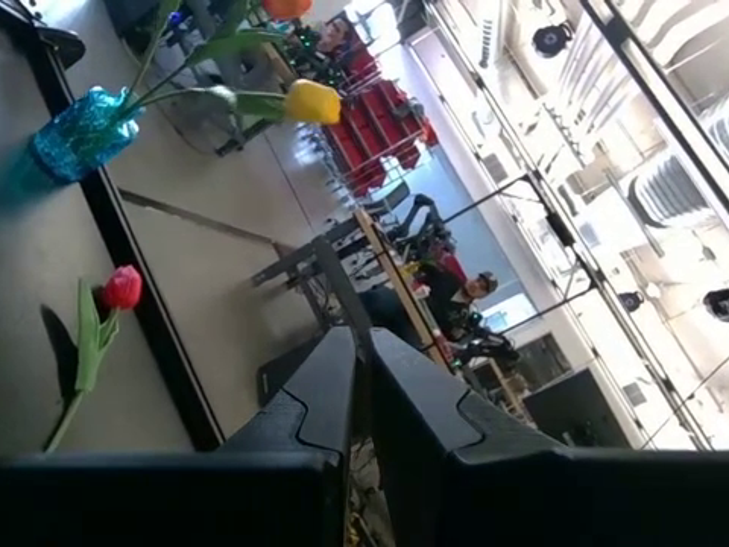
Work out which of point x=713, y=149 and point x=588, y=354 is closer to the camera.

Should be point x=713, y=149.

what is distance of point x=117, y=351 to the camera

Around 0.44 metres.

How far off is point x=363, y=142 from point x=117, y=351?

Best guess: 4.38 metres.

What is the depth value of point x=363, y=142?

4.62 metres, roughly.

